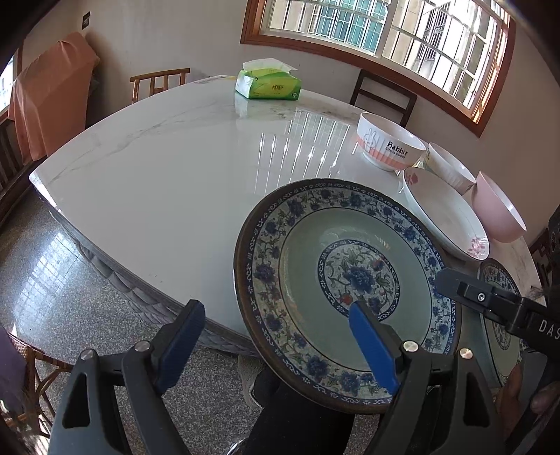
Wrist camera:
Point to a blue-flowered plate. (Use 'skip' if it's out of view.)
[350, 280]

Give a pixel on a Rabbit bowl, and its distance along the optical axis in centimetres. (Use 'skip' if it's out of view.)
[389, 144], 23.8 cm

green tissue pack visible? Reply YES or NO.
YES

